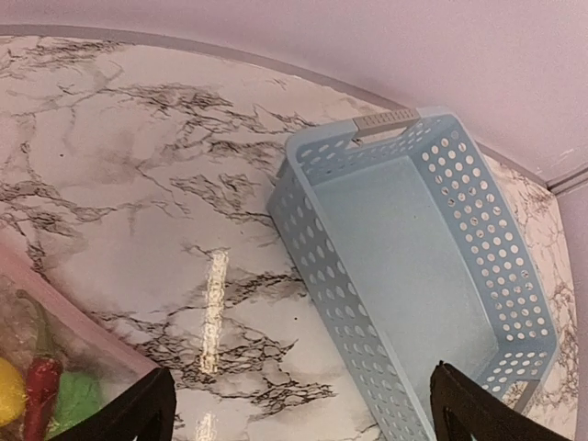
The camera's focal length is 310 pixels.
the basket near (397,225) left/right from fingers: 10 centimetres right
the basket near (397,225) depth along approach from the fingertips: 22 centimetres
